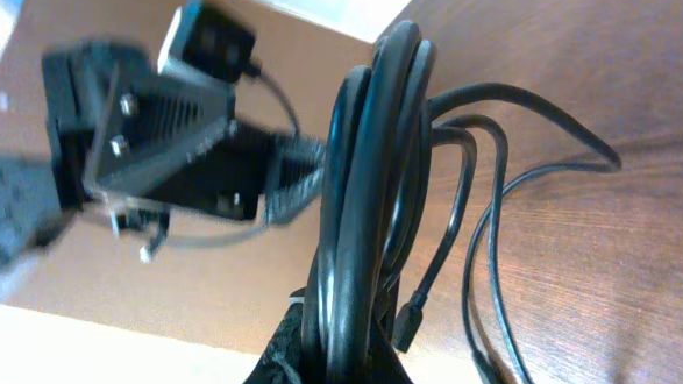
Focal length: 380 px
> Say the depth of pixel x=9, y=135. I need it in centimetres. Leave out the unit.
71.3
> From this vantage point, how far off is pixel x=219, y=186 (centimetres)? Leave out the unit.
23.7
> What's the depth of pixel x=178, y=104 in this frame (centimetres)? Leave out the unit.
17.4
> What's the depth to pixel x=166, y=5 (centimetres)? Leave out the unit.
82.8
> distance from camera to pixel x=130, y=179 (centimetres)? Leave out the unit.
17.2
